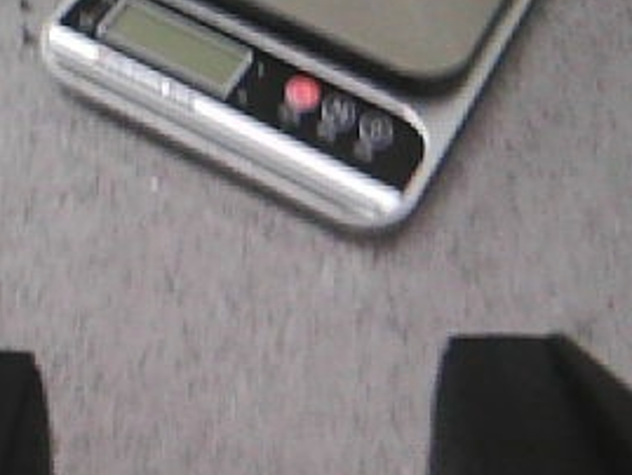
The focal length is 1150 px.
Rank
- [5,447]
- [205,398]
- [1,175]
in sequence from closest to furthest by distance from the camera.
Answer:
[5,447]
[205,398]
[1,175]

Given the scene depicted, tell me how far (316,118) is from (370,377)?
8.9 cm

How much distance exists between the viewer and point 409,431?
37.3cm

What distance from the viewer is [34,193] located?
39.4 centimetres

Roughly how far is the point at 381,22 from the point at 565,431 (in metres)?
0.321

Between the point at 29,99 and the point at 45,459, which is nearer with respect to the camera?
the point at 45,459

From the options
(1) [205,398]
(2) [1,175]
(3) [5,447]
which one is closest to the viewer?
(3) [5,447]

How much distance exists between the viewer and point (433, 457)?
11.7 cm

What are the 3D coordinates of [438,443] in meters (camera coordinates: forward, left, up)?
(0.114, -0.011, -0.019)

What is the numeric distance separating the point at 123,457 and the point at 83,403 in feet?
0.069

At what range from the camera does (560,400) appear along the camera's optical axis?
0.348 feet

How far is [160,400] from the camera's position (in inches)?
14.34

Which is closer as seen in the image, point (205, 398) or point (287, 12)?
point (205, 398)

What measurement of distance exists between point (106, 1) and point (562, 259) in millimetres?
186

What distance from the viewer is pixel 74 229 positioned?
1.277 feet

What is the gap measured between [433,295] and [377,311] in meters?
0.021

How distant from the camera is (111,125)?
41.2cm

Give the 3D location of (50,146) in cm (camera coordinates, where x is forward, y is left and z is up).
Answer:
(40.4, 9.4, 3.2)

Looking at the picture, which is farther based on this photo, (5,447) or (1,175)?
(1,175)

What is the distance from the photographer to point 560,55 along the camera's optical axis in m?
0.461

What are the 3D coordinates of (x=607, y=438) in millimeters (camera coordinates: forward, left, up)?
(99, -23, -16)

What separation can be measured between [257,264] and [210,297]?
0.067 feet

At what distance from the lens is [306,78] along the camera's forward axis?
40.8 centimetres
